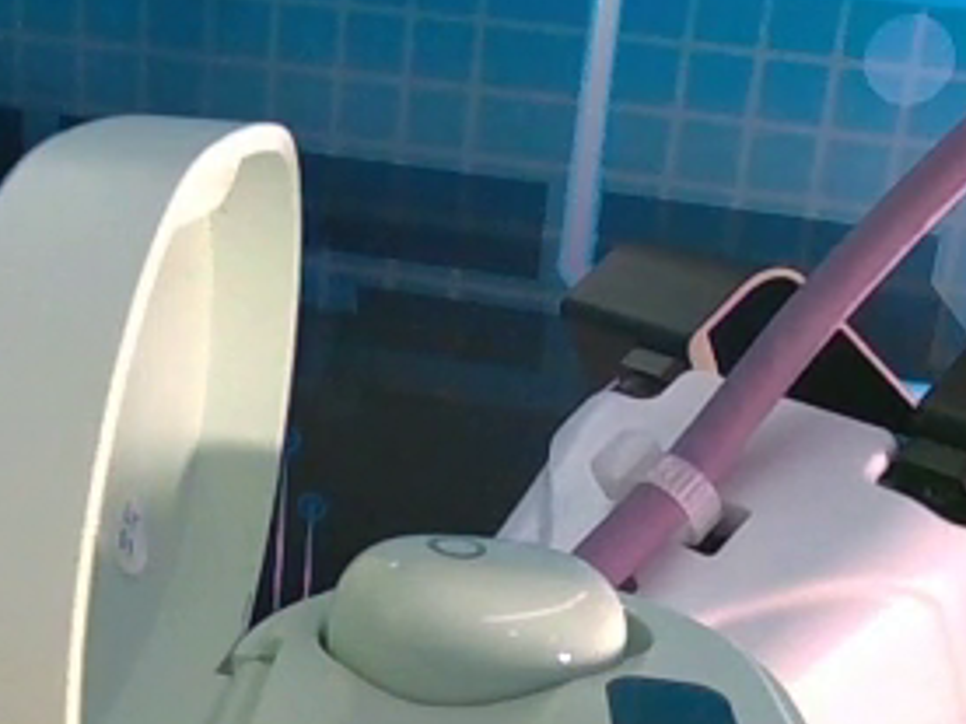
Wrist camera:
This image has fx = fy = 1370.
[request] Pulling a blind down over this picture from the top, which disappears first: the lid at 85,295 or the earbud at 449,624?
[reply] the lid
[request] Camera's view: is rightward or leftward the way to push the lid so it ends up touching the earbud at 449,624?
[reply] rightward
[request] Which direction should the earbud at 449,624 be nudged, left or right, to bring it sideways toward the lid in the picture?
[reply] left
